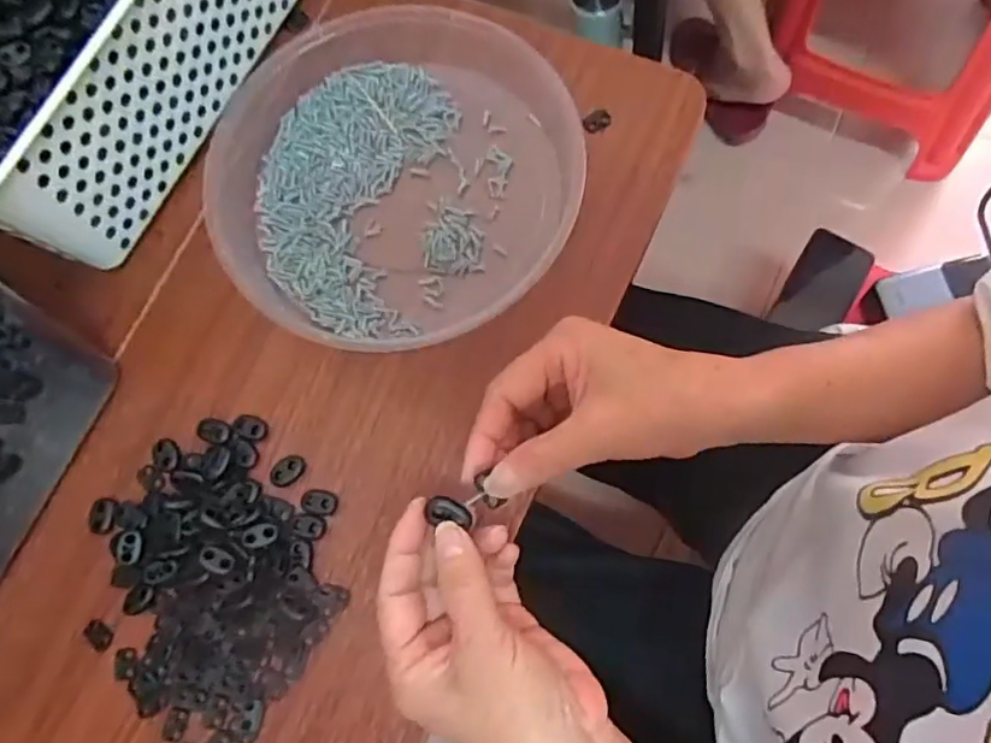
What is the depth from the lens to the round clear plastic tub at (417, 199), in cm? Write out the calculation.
Edge pixels: (203, 177), (586, 177)
Physical span across the view ≈ 24.7 cm
Apparent span = 586 - 203 = 383 px
Focal length ≈ 700 px
Depth = focal length × physical span / apparent span = 700 × 24.7 / 383 = 45.1 cm
